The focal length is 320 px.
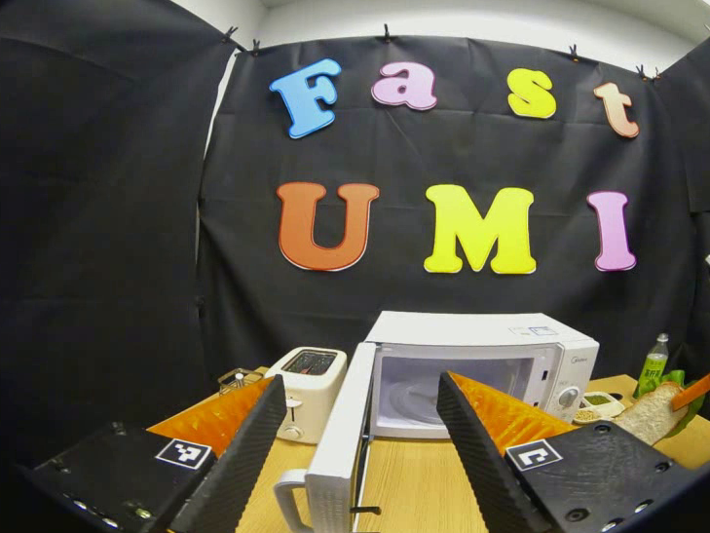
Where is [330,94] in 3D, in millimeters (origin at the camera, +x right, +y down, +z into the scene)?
(-89, -641, 879)

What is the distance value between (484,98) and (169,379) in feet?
4.64

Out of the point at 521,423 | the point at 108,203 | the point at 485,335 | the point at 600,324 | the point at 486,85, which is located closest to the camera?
the point at 521,423

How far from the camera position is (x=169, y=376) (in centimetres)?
77.5

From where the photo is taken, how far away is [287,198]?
89.5cm

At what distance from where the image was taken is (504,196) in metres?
0.81

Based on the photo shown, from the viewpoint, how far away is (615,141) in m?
0.70

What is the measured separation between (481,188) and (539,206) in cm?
18.7

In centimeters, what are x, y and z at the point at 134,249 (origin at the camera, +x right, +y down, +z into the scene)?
(-59.7, -3.8, 69.0)

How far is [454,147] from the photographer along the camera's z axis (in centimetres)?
84.2

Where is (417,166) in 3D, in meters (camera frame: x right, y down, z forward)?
(0.182, -0.334, 0.859)

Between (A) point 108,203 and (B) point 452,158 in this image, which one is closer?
(A) point 108,203

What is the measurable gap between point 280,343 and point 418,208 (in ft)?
2.02

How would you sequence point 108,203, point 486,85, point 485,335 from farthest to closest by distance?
point 486,85, point 108,203, point 485,335

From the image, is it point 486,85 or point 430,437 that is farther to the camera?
point 486,85

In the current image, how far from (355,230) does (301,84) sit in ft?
2.03

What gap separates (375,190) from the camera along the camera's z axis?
2.866 ft

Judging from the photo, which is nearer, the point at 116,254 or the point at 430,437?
the point at 430,437

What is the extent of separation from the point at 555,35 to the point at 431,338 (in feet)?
4.73

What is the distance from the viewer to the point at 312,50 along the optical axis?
87.4 centimetres

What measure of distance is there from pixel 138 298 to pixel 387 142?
888 mm

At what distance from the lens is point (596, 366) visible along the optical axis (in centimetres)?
70.1

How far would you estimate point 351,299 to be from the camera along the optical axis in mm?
874
